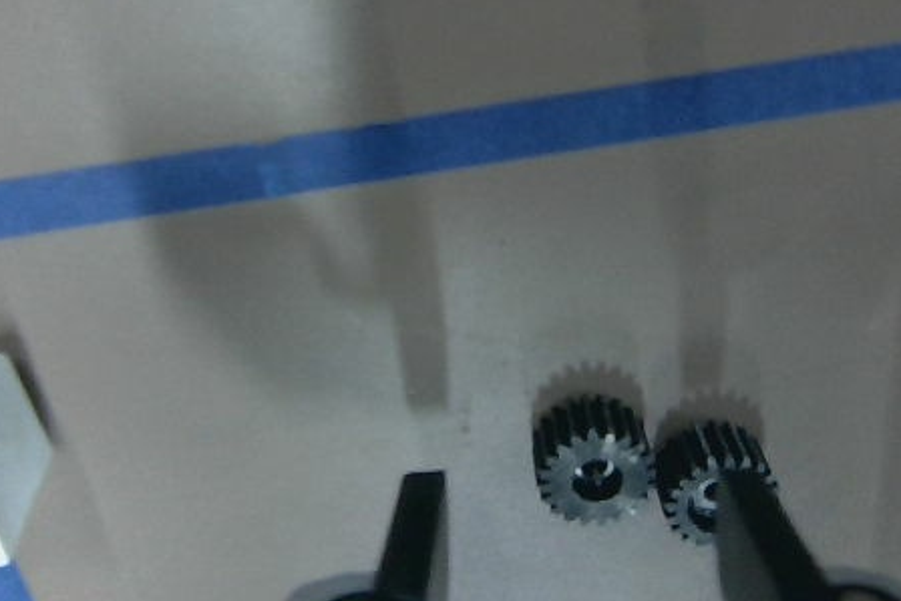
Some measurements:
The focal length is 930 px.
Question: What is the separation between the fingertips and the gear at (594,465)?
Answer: ~1.5 cm.

